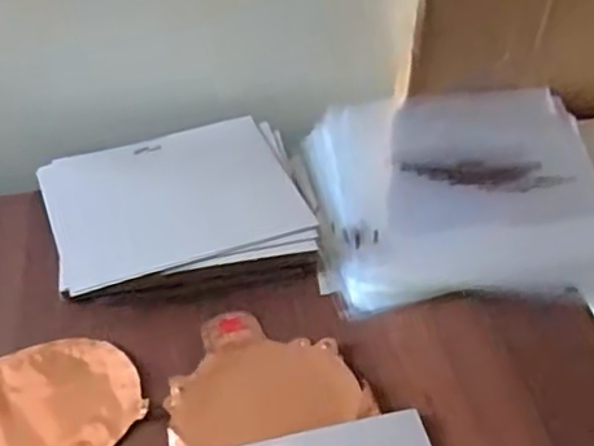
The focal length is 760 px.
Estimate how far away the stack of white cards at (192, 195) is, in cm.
62.7
